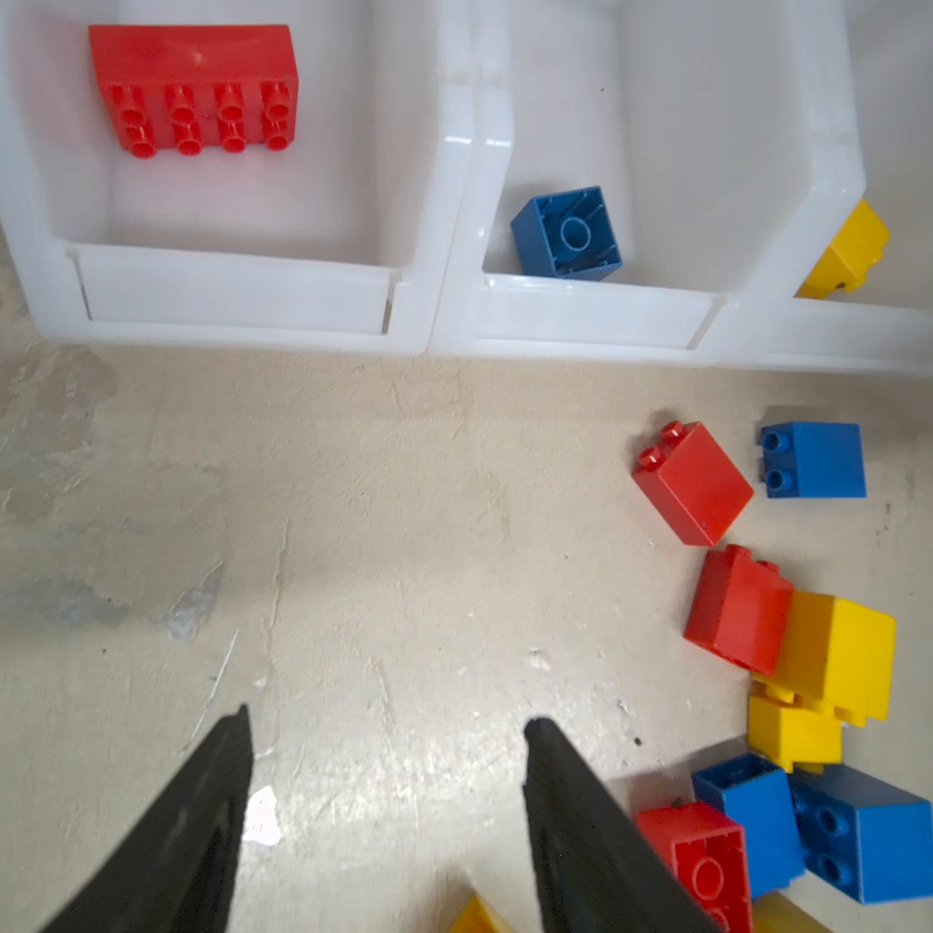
**Suppose a gust pushed the blue brick at (x=745, y=788) leftward in the camera's view. Would that bring it nearer to the blue lego at (x=564, y=231) side to side?**
yes

**In standard image coordinates, where y grows downward, which of the blue brick at (x=745, y=788) or the blue lego at (x=564, y=231) has the smaller y value?**
the blue lego

**Loading items starting from the right side of the image, is the blue brick at (x=745, y=788) loaded before or after the blue lego at (x=564, y=231)?**
before

